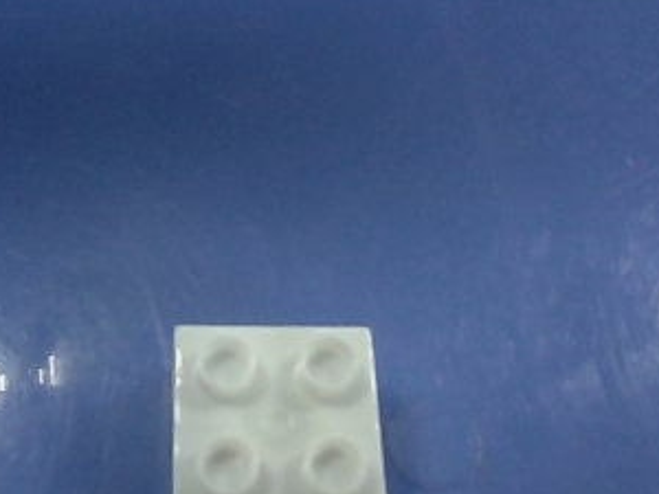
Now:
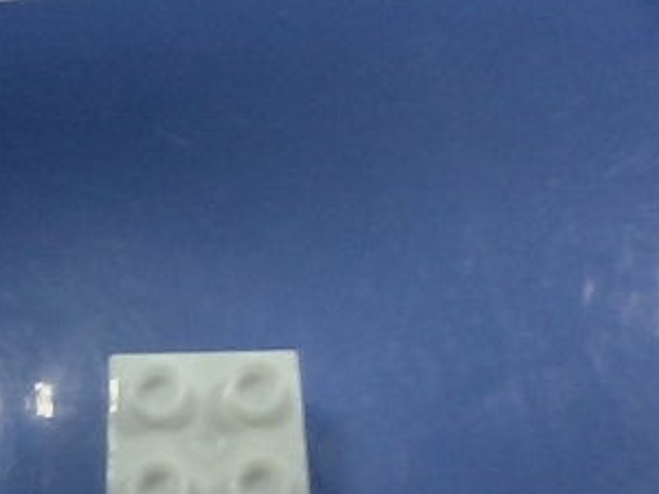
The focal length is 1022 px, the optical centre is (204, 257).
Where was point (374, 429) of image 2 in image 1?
[446, 409]
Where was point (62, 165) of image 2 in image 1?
[121, 131]
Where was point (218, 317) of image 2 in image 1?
[283, 290]
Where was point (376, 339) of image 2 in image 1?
[448, 317]
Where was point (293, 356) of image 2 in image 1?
[366, 333]
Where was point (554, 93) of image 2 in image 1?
[630, 69]
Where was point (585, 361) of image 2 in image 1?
out of view
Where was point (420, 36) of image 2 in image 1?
[490, 8]
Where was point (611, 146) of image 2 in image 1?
out of view
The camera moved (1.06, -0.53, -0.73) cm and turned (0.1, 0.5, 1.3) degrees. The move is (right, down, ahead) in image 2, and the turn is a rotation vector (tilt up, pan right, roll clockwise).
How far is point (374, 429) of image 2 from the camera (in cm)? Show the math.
Same point in image 1: (446, 409)
Lens distortion: small
Without the rotation = (446, 409) rotated by (-0.1, -0.5, -1.3) degrees = (440, 405)
Parallax in x = 440 - 374 = 66 px
Pixels from centre = 440 - 204 = 236 px
Depth = (focal length * move right - pixels from centre * move ahead) / parallax = (1022 * 1.06 - 236 * (-0.73)) / 66 = (1083.32 - (-172.28)) / 66 = 1255.6 / 66 = 19.0 cm
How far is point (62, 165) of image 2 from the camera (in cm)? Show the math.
Same point in image 1: (121, 131)
Lens distortion: small
Without the rotation = (121, 131) rotated by (-0.1, -0.5, -1.3) degrees = (109, 135)
Parallax in x = 109 - 62 = 47 px
Pixels from centre = 109 - 204 = -95 px
Depth = (focal length * move right - pixels from centre * move ahead) / parallax = (1022 * 1.06 - (-95) * (-0.73)) / 47 = (1083.32 - 69.35) / 47 = 1013.97 / 47 = 21.6 cm
